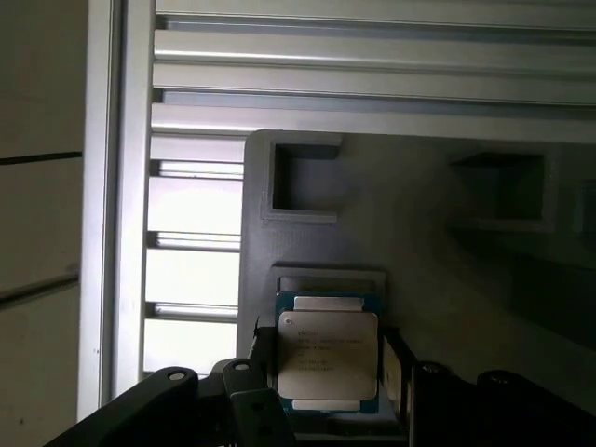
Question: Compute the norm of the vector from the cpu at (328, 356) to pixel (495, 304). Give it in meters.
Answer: 0.102 m

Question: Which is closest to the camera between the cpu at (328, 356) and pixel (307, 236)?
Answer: the cpu at (328, 356)

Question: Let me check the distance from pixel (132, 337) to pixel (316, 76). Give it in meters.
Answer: 0.177 m

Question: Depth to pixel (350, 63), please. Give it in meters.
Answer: 0.199 m

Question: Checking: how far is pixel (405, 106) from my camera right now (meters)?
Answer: 0.199 m

